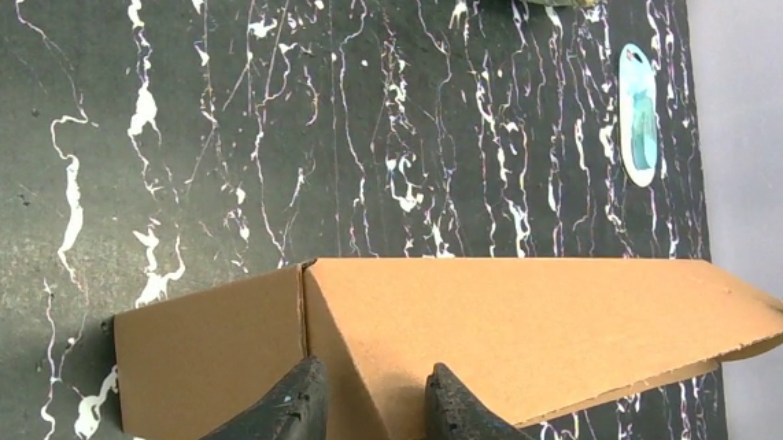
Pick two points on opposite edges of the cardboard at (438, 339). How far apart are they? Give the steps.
Actual size ≈ 31.2 cm
Edges: (124, 421), (716, 268)
Apparent size = √((716 − 124)² + (421 − 268)²) = 611 px
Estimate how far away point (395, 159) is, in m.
0.432
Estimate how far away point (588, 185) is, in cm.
59.6
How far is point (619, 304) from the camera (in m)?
0.233
